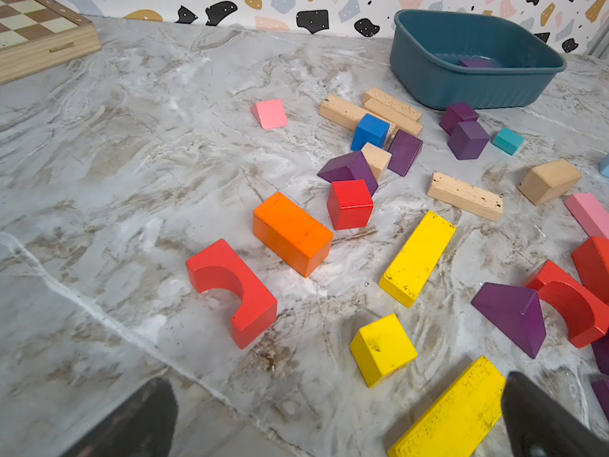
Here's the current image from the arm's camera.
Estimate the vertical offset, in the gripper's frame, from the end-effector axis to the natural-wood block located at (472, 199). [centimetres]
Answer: 5.4cm down
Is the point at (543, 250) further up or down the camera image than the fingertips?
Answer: up
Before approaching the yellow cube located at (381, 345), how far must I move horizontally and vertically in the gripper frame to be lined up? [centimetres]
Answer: 2.5cm right, 7.2cm down
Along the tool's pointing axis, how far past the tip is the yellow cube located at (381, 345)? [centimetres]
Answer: 7.8cm
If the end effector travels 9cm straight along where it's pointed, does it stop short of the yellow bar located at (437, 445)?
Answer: no
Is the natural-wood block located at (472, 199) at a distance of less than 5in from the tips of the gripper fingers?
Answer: no
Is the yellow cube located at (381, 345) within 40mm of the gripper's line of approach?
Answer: no
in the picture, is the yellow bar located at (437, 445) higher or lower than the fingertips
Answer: lower
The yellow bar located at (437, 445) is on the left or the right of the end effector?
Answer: right
